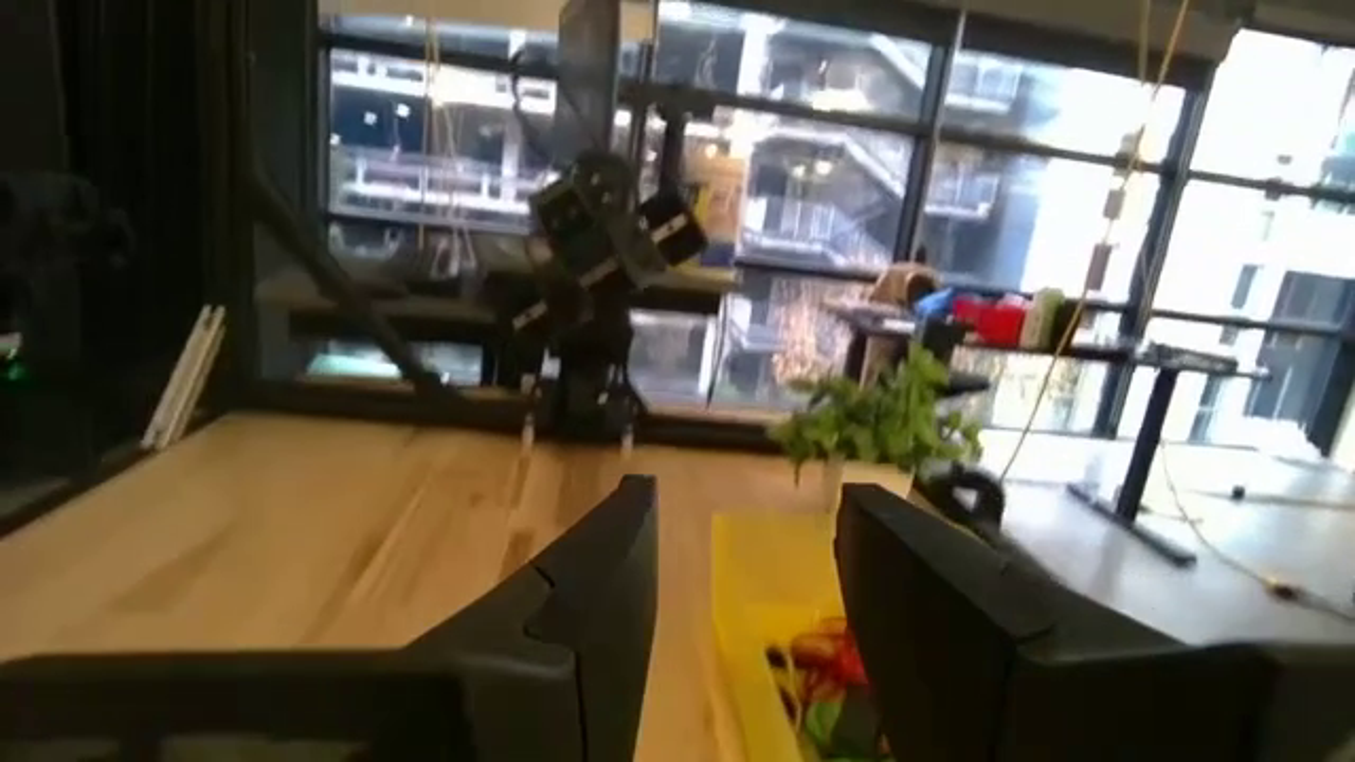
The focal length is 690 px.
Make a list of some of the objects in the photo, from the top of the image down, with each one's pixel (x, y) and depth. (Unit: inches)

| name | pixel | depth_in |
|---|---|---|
| red object | [994, 324] | 98.1 |
| green potted plant | [894, 420] | 22.4 |
| black standing desk | [1123, 504] | 125.3 |
| yellow plastic bin | [773, 576] | 18.4 |
| red object | [828, 657] | 15.6 |
| green object | [820, 718] | 14.0 |

